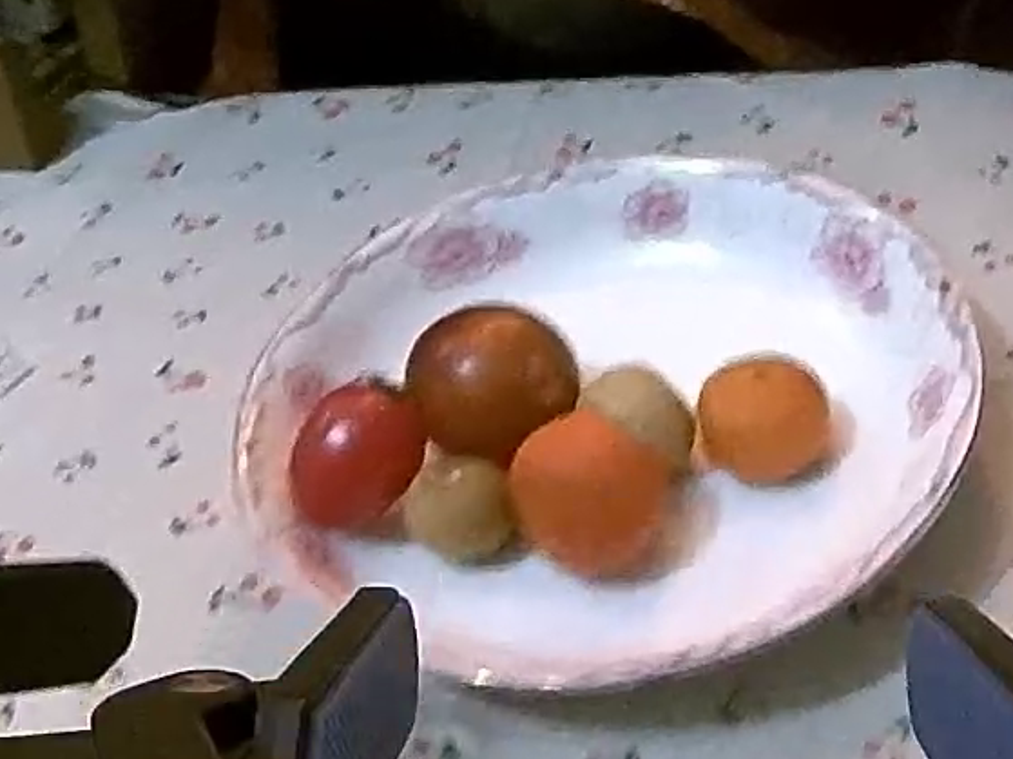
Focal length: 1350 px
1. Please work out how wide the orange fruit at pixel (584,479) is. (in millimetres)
37 mm
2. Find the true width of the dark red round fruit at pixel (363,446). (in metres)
0.029 m
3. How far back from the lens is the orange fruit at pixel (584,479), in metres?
0.295 m
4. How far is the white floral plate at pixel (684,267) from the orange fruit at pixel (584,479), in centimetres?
10.3 cm
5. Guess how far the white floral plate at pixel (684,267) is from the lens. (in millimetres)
382 mm
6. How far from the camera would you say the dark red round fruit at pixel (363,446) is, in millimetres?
306 mm
